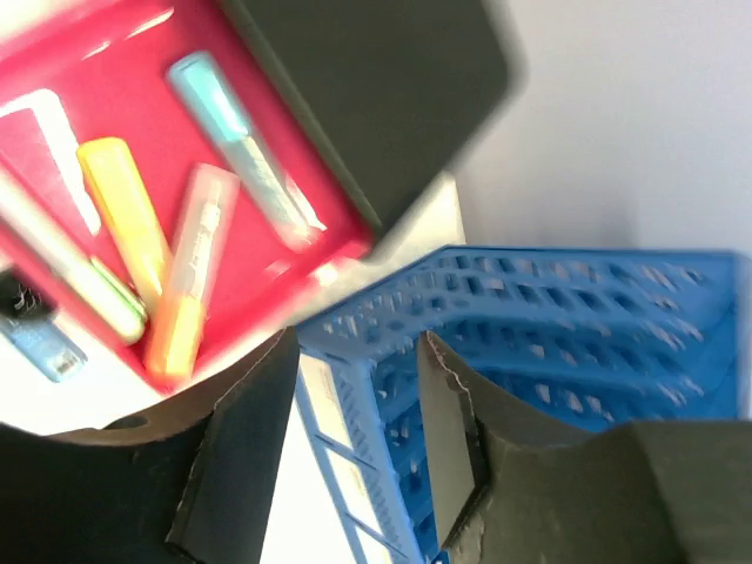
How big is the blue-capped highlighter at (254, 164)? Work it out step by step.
Real span ≈ 12.4 cm
Endpoints: (183, 59), (307, 243)
Span in the image = √((307 − 183)² + (243 − 59)²) = 222 px
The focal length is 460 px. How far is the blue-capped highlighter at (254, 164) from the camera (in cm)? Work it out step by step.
Distance from the camera = focal length × real span ÷ span in the image = 460 × 12.4 ÷ 222 = 25.7 cm
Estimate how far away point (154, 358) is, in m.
0.248
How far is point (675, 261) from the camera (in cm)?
39.7
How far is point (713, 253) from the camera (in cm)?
38.9
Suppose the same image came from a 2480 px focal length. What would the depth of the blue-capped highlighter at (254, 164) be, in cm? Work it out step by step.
Distance from the camera = focal length × real span ÷ span in the image = 2480 × 12.4 ÷ 222 = 138.5 cm
